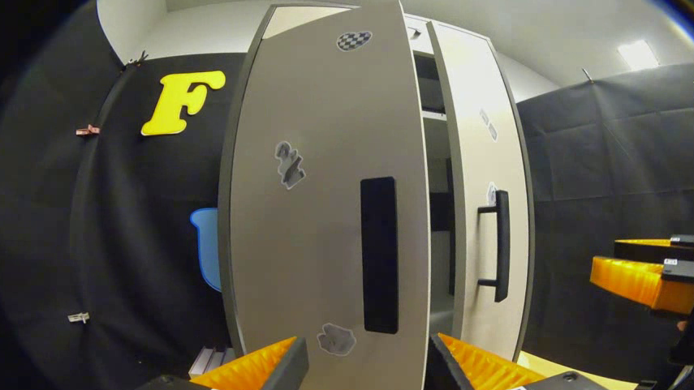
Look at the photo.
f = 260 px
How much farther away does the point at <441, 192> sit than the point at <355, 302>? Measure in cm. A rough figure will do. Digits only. 48
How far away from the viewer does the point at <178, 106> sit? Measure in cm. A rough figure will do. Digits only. 75
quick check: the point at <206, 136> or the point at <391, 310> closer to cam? point at <391, 310>
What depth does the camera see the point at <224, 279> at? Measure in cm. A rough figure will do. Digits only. 32
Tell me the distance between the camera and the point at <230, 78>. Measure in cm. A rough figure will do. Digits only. 83
